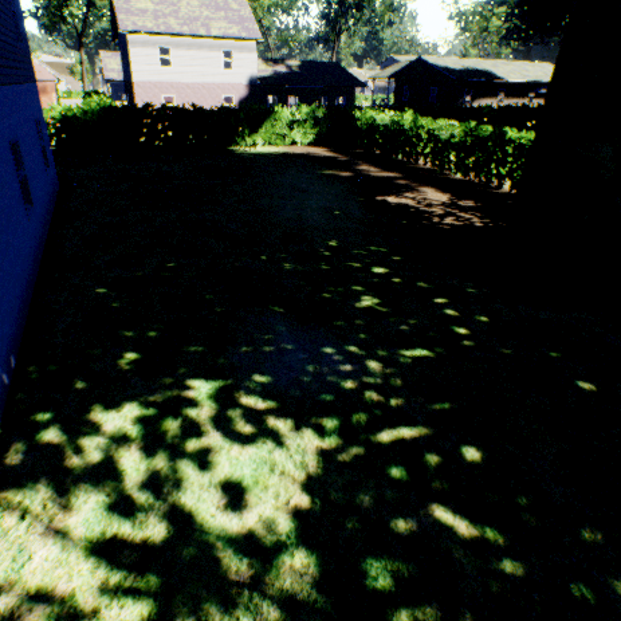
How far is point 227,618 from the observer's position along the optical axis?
3442 millimetres

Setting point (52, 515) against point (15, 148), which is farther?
point (15, 148)

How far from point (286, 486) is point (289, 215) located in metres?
9.56

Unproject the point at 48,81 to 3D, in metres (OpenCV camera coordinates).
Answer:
(-18.96, -16.69, 29.44)

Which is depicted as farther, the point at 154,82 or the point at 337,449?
the point at 154,82

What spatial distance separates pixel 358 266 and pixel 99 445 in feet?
20.5

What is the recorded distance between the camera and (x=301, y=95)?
37.8 meters

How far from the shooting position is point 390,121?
21.9m

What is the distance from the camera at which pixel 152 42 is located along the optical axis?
3109cm

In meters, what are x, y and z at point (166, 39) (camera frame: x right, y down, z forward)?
(-11.16, -21.14, 31.41)

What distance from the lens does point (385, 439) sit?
16.6ft

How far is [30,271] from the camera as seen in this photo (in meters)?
7.96

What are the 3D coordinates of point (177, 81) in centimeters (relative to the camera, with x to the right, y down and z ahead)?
(-1076, -1867, 3306)

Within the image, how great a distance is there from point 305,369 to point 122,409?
93.9 inches

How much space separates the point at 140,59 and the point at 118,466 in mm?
35756

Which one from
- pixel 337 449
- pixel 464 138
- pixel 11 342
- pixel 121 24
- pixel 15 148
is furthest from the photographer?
pixel 121 24

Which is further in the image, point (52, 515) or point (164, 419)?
point (164, 419)

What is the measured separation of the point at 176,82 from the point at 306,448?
1427 inches

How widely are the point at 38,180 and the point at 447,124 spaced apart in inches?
613

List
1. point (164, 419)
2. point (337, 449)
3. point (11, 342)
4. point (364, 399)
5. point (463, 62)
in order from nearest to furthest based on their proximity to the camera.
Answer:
point (337, 449) → point (164, 419) → point (364, 399) → point (11, 342) → point (463, 62)

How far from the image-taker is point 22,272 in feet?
23.9

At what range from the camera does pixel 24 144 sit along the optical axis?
30.8 ft

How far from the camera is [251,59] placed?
3463 cm
